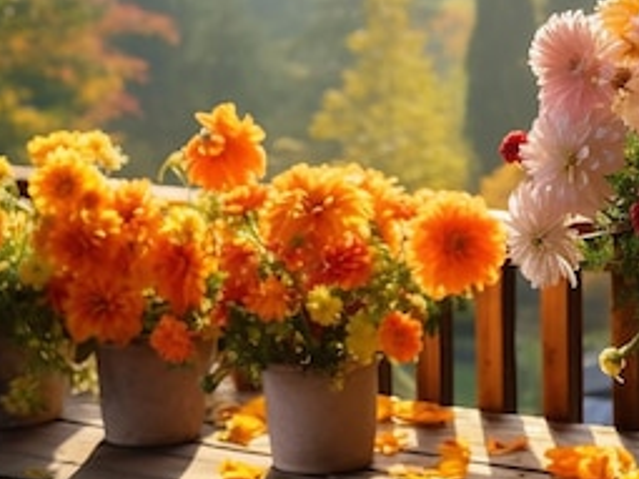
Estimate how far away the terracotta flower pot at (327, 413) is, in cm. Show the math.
Opposite edges: (266, 419), (376, 419)
Real size ≈ 13.6 cm
Size in pixels = 376 - 266 = 110 px
Focal length ≈ 1620 px
Distance from the camera = focal length * real size / size in pixels = 1620 * 13.6 / 110 = 200.3 cm
